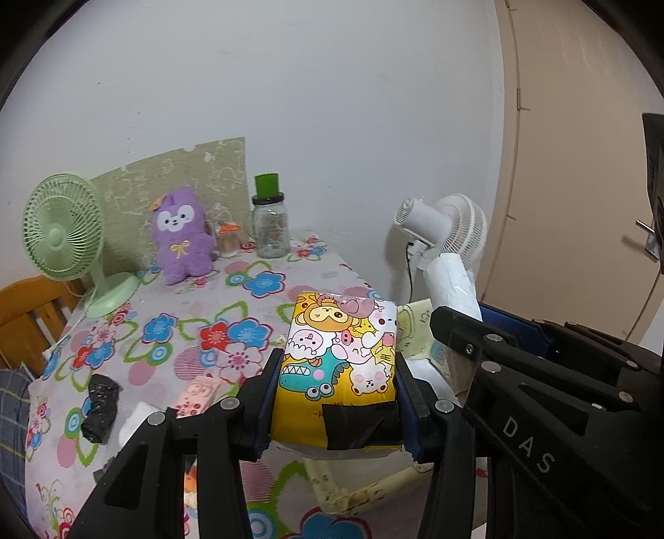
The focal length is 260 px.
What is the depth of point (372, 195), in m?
0.748
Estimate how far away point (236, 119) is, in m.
0.481
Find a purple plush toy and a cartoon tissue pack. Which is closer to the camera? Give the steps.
Purple plush toy: at (183, 242), depth: about 46.5 cm
Cartoon tissue pack: at (342, 339), depth: about 10.9 cm
Depths: 10.9 < 46.5
Closer to the camera: cartoon tissue pack
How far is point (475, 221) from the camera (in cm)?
60.9
